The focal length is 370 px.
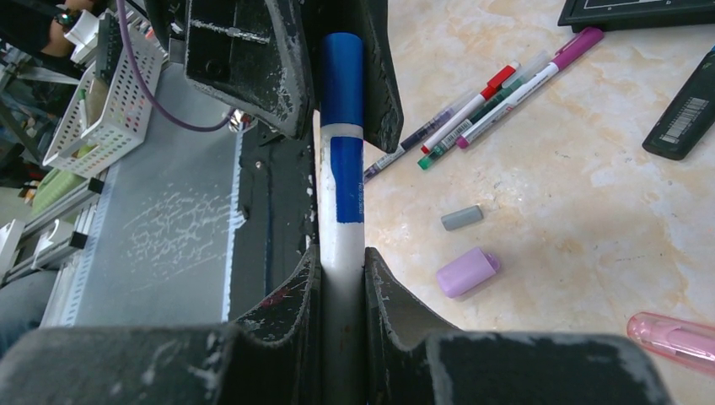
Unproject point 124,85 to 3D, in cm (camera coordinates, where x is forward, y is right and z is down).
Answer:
(68.8, -44.5, -22.8)

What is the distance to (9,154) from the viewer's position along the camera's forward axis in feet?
7.902

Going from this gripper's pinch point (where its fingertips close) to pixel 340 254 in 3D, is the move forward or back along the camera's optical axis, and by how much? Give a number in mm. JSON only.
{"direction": "back", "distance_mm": 36}

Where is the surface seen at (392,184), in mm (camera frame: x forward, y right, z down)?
(352, 33, -20)

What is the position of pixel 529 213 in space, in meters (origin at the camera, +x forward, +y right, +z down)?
(0.272, 0.128, 0.007)

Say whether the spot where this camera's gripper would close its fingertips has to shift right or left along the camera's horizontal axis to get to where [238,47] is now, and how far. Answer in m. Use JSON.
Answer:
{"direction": "left", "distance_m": 0.043}

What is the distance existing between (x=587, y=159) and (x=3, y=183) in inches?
132.37

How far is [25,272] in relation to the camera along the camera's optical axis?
693 millimetres

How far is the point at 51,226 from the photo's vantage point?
0.765 meters

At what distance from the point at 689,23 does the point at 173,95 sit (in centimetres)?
77.1

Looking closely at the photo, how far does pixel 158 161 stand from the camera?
633 millimetres

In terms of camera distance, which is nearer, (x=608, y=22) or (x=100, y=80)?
(x=608, y=22)

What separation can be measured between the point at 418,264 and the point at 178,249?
0.349m

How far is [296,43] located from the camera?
4.13 inches

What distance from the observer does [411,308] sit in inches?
3.39

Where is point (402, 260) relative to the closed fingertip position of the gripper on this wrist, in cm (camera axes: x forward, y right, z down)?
(16.4, 4.2, 2.7)

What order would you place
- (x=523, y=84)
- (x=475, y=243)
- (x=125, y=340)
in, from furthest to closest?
(x=523, y=84)
(x=475, y=243)
(x=125, y=340)

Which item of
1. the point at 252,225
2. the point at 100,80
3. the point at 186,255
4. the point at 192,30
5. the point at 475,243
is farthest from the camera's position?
the point at 100,80

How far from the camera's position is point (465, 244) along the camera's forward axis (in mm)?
289

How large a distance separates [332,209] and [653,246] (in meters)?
0.221

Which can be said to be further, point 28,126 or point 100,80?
point 28,126

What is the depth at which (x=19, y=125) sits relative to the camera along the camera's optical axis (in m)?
2.943

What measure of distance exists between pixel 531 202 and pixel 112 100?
28.39 inches

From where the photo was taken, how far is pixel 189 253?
1.555 ft

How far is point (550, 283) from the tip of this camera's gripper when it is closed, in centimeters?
16.9

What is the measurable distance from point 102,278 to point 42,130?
3.530 metres

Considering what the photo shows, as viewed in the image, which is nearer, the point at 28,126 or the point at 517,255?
the point at 517,255
